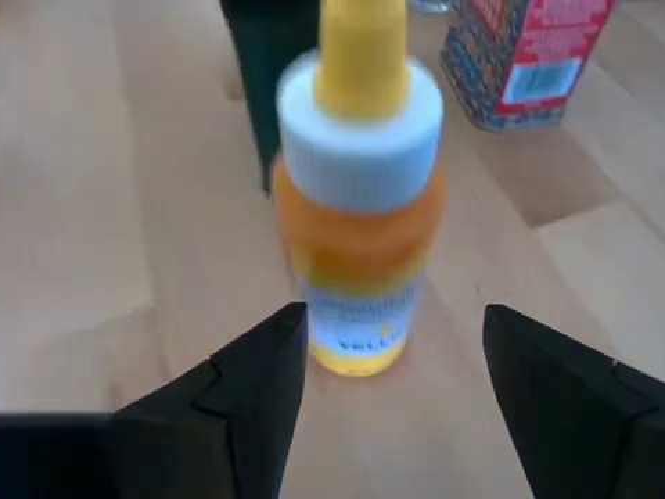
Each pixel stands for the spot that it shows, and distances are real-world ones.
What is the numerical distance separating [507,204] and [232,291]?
0.112m

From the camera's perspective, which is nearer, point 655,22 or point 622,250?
point 622,250

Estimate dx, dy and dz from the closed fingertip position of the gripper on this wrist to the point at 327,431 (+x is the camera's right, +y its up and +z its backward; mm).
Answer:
(-18, -36, -25)

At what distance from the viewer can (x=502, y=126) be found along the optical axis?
0.661 feet

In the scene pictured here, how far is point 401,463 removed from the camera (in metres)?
0.128

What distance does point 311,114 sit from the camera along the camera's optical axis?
0.072m

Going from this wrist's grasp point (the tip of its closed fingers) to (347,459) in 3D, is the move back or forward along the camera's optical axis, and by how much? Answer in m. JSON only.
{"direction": "forward", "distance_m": 0.020}

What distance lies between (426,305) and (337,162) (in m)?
0.095

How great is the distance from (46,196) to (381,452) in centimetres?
16.4

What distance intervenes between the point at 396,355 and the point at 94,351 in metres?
0.098

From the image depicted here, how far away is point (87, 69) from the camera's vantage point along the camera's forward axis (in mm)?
233

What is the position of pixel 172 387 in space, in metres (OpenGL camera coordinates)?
(-0.023, -0.020, -0.067)

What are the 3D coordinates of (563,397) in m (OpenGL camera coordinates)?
(0.038, -0.024, -0.071)

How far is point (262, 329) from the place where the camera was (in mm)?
89

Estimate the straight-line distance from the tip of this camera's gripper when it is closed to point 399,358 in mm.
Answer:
40

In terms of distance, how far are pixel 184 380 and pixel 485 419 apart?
3.90 inches

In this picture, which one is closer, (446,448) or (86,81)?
(446,448)

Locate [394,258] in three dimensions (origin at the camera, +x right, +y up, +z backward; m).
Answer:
(0.012, -0.002, -0.086)

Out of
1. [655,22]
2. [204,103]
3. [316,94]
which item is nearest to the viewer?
[316,94]

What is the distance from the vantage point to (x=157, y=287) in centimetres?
16.2

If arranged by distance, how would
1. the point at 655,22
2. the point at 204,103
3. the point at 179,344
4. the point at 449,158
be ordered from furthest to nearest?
the point at 655,22 → the point at 204,103 → the point at 449,158 → the point at 179,344

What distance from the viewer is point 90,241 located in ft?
0.572

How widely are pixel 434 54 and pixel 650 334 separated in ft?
0.548

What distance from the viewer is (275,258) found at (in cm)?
16.7

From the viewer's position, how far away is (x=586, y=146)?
19.3 cm

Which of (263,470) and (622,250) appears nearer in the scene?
(263,470)

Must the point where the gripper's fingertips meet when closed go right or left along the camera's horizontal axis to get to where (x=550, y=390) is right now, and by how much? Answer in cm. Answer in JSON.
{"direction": "right", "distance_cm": 2.1}
